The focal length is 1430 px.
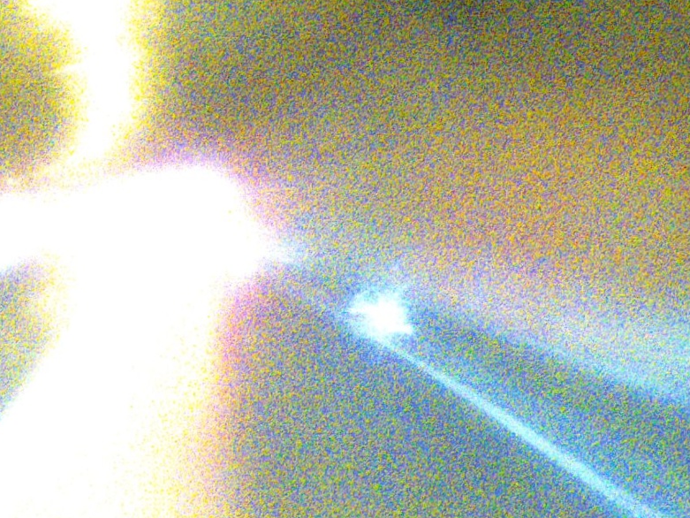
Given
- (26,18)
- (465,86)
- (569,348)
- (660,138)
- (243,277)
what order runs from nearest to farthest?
(660,138), (569,348), (465,86), (26,18), (243,277)

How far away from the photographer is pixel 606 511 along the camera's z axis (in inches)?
315

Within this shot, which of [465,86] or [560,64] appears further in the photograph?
[465,86]

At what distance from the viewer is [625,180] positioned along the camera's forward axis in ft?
44.4

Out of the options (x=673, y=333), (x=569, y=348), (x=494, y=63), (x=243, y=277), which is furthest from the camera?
(x=243, y=277)

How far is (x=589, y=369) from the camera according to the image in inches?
522

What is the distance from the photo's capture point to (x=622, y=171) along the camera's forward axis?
13.7m

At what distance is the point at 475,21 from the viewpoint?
18621 mm

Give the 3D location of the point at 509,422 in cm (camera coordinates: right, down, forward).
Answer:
(122, 116, 1081)

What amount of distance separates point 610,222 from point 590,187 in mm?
725

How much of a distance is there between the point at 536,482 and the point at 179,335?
2207 centimetres

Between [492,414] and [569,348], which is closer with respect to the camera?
[492,414]

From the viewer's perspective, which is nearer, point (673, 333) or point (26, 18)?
point (673, 333)

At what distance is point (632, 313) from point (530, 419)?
2754mm

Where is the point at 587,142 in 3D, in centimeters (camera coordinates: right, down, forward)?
(249, -114, 1488)

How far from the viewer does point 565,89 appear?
608 inches

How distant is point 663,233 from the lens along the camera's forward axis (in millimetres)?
12363

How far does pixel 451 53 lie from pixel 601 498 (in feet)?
43.1

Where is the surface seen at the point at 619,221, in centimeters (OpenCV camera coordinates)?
(262, -34, 1387)

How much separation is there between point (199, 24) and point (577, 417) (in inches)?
769

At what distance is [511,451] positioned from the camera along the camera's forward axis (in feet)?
31.6

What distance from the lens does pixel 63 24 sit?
28.2m

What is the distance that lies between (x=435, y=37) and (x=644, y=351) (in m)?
9.06
